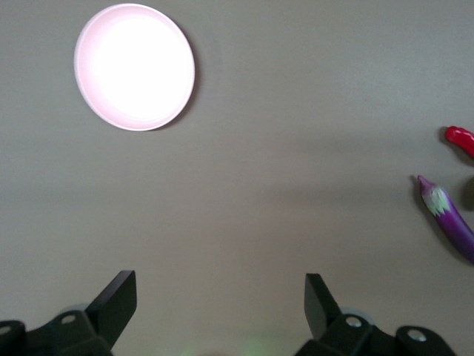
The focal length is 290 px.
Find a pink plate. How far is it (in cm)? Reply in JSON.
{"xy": [134, 61], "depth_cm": 48.3}
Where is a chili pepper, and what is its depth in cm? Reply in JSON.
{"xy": [458, 136], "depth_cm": 48.3}
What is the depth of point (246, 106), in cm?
50.3
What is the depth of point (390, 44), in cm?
47.2
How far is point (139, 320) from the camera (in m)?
0.62
